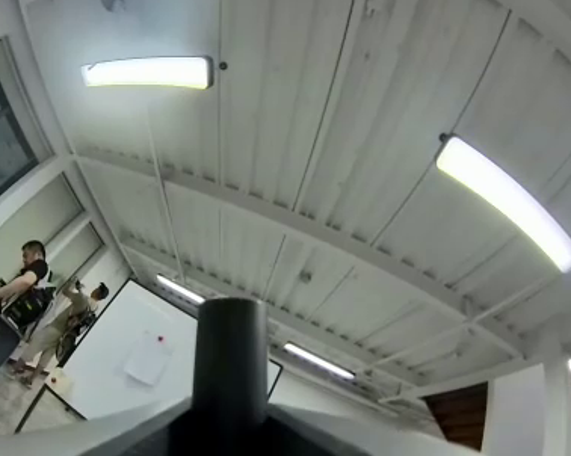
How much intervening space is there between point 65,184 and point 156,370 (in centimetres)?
313.2

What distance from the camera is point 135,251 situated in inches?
131.11

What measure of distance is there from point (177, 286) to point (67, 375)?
2.886 m

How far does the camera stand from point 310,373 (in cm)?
378.7

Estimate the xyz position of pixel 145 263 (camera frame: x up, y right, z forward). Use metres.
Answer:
(-0.568, -2.565, 3.665)

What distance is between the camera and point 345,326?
291.4 cm

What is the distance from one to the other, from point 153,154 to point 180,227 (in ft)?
3.988

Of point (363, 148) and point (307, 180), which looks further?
point (307, 180)

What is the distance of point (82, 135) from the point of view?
2165 mm

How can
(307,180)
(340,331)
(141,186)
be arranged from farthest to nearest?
(340,331), (141,186), (307,180)

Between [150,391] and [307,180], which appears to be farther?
[307,180]

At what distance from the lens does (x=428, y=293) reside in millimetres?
1802

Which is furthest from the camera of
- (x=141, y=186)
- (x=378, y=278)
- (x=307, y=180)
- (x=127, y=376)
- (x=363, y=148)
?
(x=141, y=186)

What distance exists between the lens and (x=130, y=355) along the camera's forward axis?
3.198 feet

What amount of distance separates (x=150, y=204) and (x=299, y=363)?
12.834 ft

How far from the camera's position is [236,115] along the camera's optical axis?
5.485 feet

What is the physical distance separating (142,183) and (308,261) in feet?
7.069

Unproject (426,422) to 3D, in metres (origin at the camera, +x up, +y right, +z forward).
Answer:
(-3.720, 3.251, 3.474)

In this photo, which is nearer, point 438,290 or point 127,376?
point 127,376

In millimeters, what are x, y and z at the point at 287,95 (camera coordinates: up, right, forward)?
(870, 42, 1489)

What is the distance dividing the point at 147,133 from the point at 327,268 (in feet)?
7.395

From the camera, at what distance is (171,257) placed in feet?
11.114

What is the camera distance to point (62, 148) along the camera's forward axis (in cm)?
206.9
